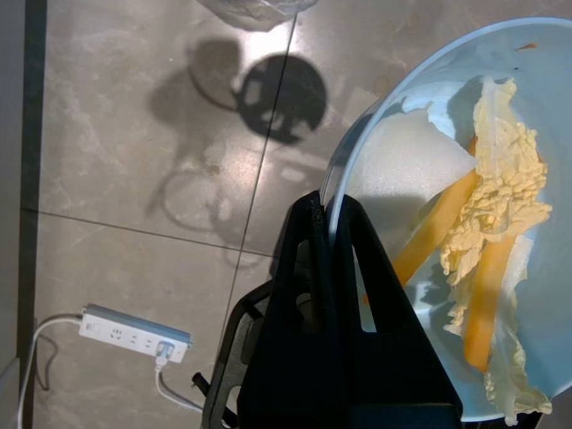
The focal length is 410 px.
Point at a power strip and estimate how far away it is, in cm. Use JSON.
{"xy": [109, 326], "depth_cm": 82.4}
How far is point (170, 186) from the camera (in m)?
0.76
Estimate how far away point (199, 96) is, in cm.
70.2
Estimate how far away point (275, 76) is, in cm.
70.1
